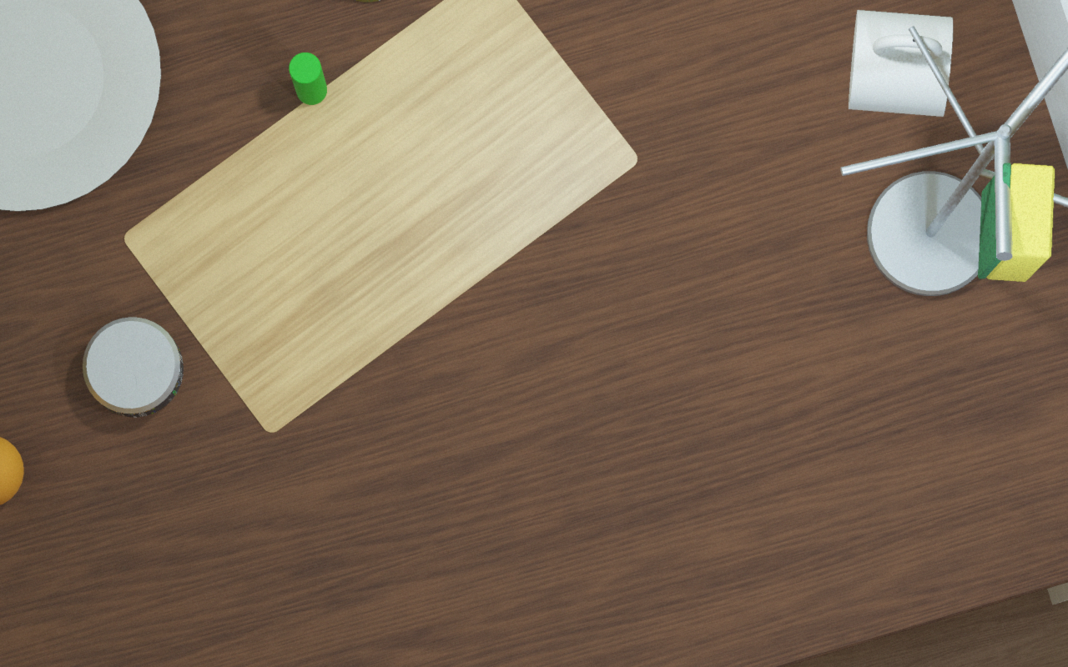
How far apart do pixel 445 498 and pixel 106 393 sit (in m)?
0.310

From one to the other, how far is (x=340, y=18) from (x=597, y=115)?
24.8cm

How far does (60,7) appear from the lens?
2651 mm

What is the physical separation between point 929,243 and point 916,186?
0.171 feet

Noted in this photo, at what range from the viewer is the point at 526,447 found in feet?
8.517

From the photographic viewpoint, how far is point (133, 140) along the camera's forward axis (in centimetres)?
262.1

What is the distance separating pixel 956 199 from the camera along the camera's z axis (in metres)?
2.445

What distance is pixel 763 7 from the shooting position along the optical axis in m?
2.657

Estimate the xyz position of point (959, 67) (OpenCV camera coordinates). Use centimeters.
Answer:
(38.1, -23.9, 264.9)

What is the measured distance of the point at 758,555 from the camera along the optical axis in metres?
2.582

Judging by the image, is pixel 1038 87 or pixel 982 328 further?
pixel 982 328

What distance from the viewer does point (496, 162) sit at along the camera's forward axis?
263.3cm

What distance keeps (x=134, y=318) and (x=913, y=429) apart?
0.690 meters

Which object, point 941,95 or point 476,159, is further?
point 476,159

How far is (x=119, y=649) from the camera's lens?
8.426ft

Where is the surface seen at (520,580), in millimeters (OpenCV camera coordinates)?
(-12, 216, 2578)

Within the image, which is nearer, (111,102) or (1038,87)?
(1038,87)
